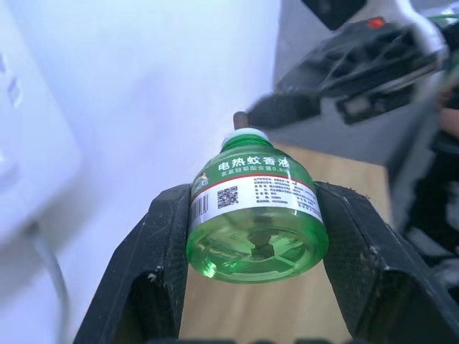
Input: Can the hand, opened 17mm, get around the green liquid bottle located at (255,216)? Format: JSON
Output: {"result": false}
